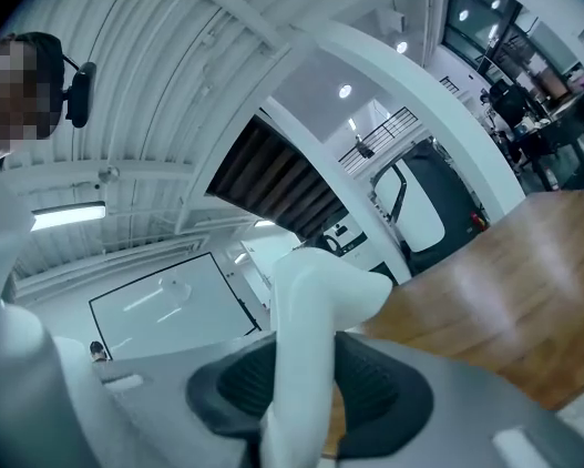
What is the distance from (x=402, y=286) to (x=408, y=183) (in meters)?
1.040

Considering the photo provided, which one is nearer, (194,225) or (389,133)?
(194,225)

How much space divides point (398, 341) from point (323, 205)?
279.6 cm

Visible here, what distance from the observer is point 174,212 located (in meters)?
2.411

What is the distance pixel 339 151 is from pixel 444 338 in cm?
735.6

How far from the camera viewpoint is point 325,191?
2.836m

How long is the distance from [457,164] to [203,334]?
7.649 ft

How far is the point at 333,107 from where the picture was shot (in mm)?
4979

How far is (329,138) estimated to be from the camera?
5942 mm

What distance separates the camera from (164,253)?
2612mm

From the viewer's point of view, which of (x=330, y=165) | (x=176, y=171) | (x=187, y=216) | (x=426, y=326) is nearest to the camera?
(x=426, y=326)

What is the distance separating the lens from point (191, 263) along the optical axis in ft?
4.911

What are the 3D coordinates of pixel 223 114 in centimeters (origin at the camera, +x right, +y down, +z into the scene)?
(-74.3, -126.2, 154.8)

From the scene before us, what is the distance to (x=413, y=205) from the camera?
117.5 centimetres

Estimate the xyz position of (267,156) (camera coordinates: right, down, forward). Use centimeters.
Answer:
(-35.1, -107.7, 225.7)

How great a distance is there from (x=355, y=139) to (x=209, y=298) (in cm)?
719.7

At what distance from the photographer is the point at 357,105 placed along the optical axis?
510.1cm

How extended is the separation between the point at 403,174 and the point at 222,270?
331.9 centimetres

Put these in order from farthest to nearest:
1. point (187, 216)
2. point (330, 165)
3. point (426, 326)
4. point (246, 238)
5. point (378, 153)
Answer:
point (378, 153) > point (246, 238) > point (187, 216) > point (330, 165) > point (426, 326)

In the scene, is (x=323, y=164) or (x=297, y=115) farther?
(x=297, y=115)

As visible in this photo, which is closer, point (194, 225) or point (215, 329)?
point (215, 329)

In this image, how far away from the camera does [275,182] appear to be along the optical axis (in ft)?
8.489

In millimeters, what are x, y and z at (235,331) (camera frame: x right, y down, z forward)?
(-536, 874, 1359)
